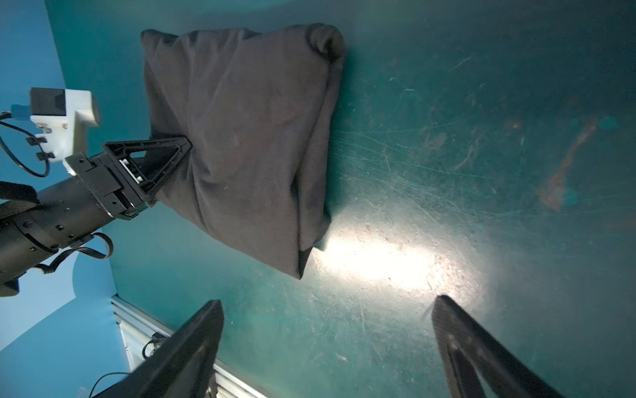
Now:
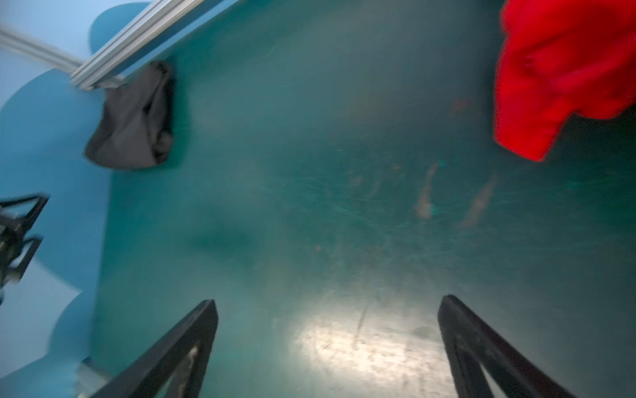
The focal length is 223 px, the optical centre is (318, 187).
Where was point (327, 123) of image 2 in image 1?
[389, 36]
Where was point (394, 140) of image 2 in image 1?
[519, 74]
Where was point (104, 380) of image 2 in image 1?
[140, 316]
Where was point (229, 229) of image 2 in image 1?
hidden
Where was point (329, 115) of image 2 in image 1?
[392, 20]
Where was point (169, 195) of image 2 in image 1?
hidden
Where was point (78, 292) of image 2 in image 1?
hidden
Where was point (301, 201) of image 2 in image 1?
[343, 165]
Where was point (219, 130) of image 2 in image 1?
hidden
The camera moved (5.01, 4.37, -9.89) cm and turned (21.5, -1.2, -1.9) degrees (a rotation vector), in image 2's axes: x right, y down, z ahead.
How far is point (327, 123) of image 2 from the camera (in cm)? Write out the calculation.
Match in image 1: (389, 36)
Lens distortion: small, but non-square pixels can throw off triangulation
Depth by eye ~ 30.3 cm
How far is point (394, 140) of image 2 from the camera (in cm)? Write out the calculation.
Match in image 1: (519, 74)
Lens distortion: small, but non-square pixels can throw off triangulation
Depth by eye ~ 25.8 cm
